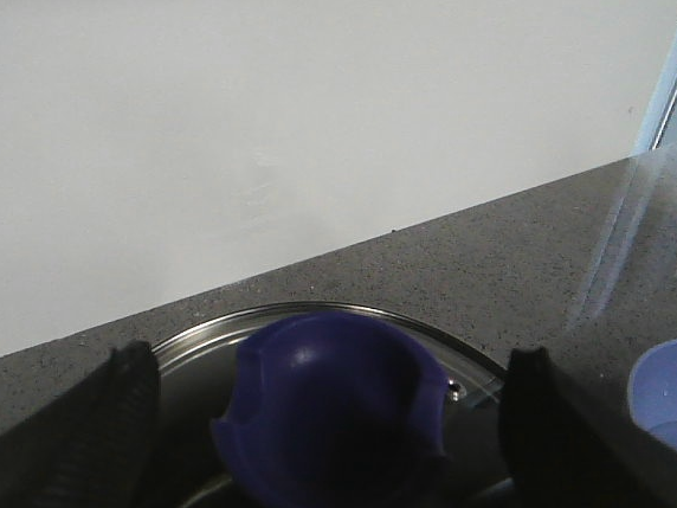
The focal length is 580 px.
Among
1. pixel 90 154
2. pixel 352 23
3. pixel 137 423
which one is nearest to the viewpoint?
pixel 137 423

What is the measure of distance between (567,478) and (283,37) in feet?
1.110

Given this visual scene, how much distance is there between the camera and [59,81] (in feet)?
1.026

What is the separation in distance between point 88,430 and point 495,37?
1.547 ft

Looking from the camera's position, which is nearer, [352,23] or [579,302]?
[352,23]

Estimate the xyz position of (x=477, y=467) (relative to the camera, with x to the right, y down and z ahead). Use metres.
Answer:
(0.042, 0.065, 0.183)

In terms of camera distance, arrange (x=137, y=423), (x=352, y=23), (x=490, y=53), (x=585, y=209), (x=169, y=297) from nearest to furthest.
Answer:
(x=137, y=423)
(x=352, y=23)
(x=169, y=297)
(x=490, y=53)
(x=585, y=209)

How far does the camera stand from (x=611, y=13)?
539 millimetres

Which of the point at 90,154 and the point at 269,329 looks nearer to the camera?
the point at 269,329

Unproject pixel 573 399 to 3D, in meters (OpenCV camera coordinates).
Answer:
(0.036, 0.022, 0.092)

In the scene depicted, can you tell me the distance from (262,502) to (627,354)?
395 millimetres

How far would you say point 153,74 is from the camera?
338mm

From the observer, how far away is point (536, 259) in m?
0.530

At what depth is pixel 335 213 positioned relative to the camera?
1.604 feet

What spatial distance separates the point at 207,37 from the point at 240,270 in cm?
18.9

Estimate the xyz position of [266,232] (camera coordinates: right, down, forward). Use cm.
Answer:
(-5.7, -1.7, 45.9)

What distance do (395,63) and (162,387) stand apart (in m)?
0.314

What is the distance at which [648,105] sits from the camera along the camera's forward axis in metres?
0.668

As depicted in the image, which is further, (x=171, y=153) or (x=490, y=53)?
(x=490, y=53)

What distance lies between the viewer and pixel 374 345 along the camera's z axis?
6.41 inches

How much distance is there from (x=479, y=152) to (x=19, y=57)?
1.281 feet

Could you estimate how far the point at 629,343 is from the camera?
1.492 ft

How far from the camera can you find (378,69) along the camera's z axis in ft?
1.401
